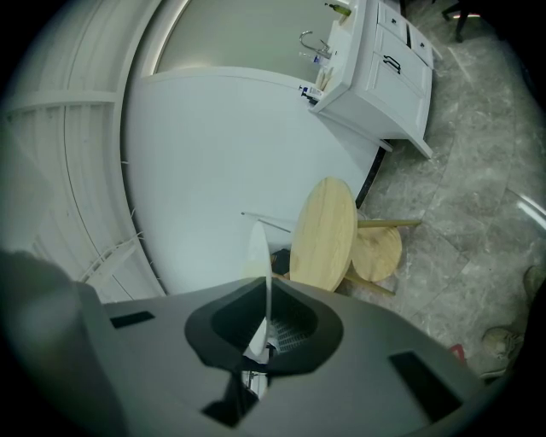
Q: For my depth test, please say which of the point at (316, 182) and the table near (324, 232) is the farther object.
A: The point at (316, 182)
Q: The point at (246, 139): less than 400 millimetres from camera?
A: No
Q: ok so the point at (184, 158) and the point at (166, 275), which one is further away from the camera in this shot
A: The point at (166, 275)
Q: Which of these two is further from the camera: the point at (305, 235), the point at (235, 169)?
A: The point at (235, 169)
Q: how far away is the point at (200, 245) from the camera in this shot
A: 1432 millimetres
